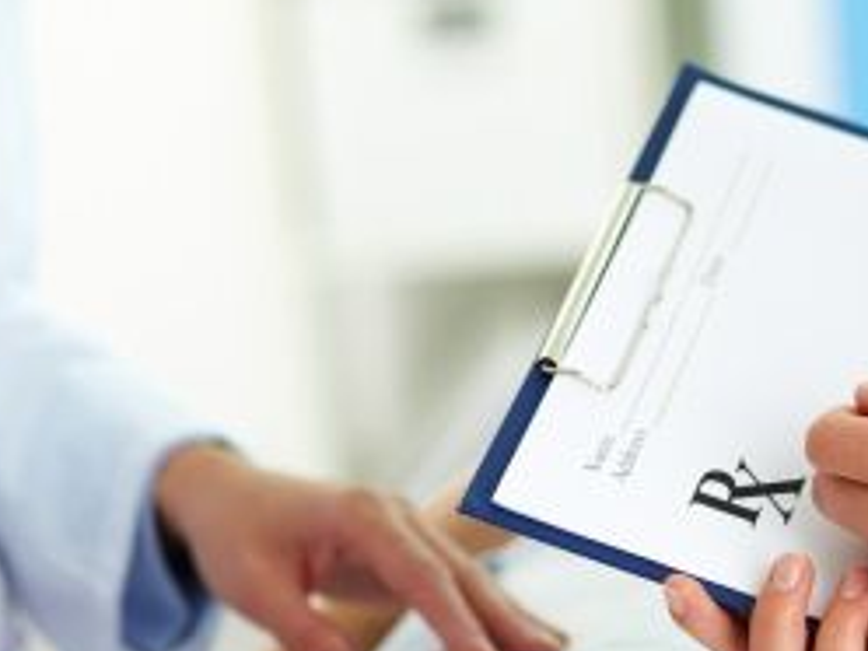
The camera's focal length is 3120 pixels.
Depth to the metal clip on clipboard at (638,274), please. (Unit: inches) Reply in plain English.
From the lens, the metal clip on clipboard at (638,274) is about 43.1 in away.

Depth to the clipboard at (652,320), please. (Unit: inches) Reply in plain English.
From the lens, the clipboard at (652,320) is about 42.7 in away.

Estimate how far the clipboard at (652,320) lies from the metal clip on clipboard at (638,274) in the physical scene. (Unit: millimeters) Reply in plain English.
Measured point to point, the metal clip on clipboard at (638,274) and the clipboard at (652,320) are 20 mm apart.

